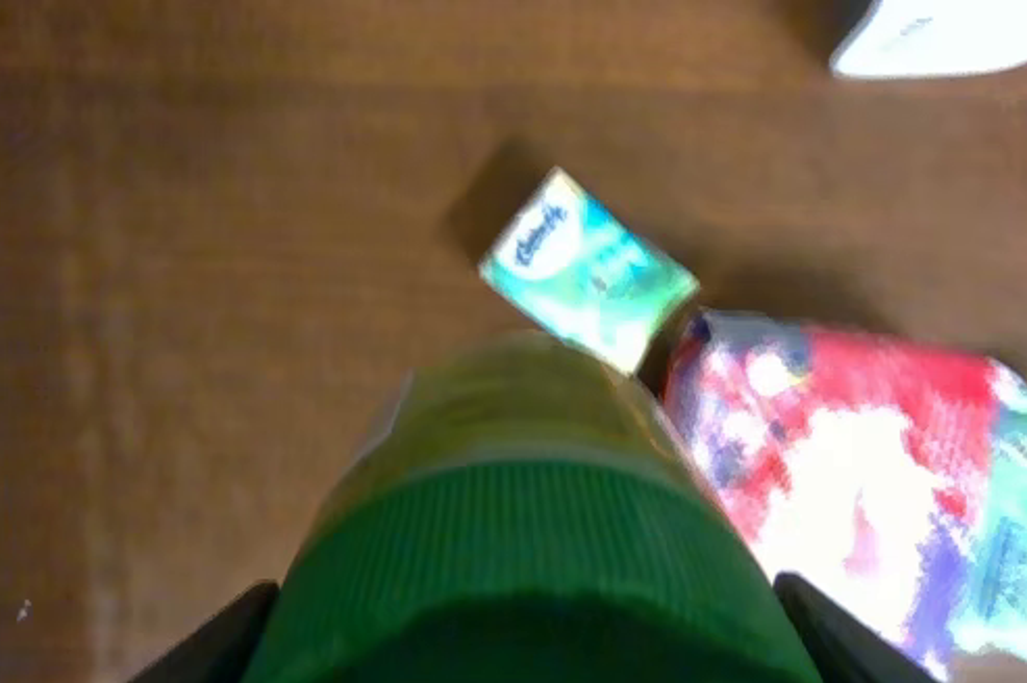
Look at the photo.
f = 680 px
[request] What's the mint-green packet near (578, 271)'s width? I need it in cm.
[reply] 4.9 cm
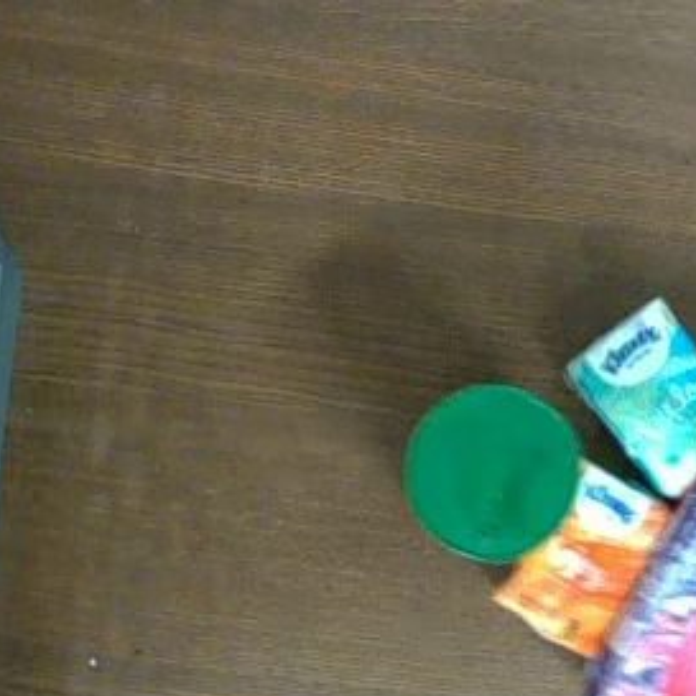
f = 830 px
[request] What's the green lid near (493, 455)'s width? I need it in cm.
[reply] 6.4 cm
